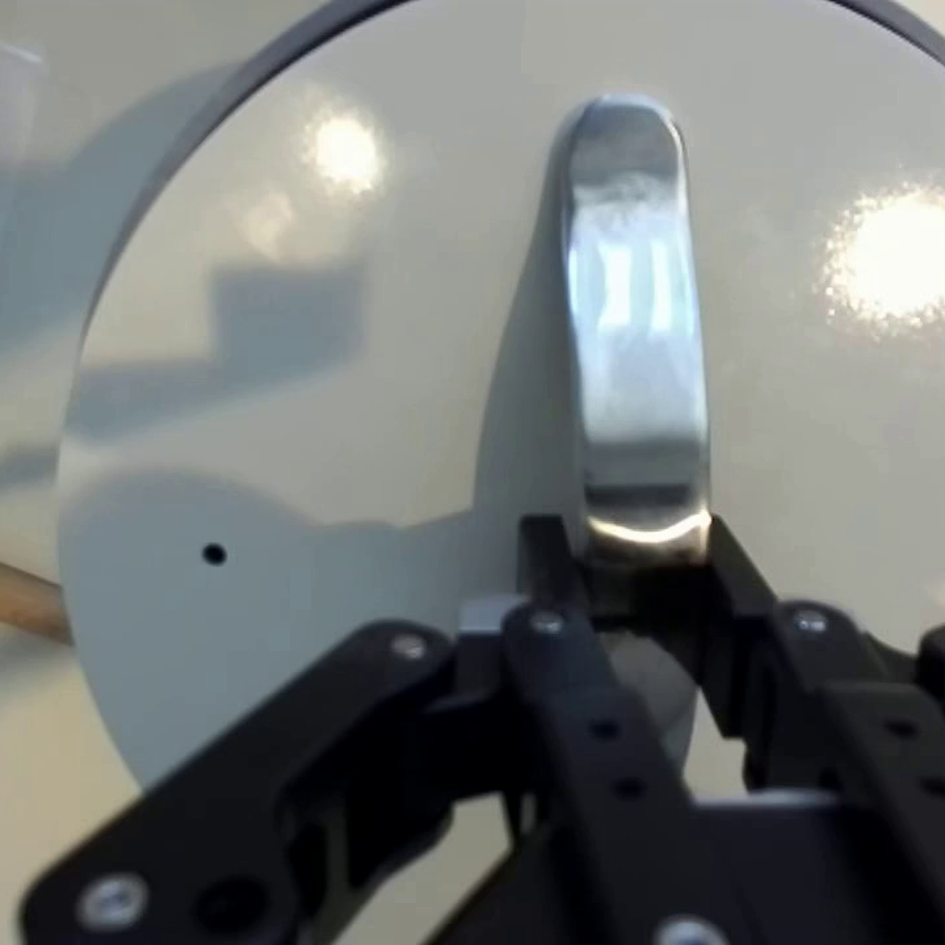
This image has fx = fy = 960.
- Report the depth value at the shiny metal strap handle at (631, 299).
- 6.2 inches, roughly.
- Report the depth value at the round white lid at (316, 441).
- 7.2 inches, roughly.
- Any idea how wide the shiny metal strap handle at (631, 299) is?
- Around 0.8 inches across.
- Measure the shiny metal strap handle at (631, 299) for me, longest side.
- Around 3.2 inches, longest side.
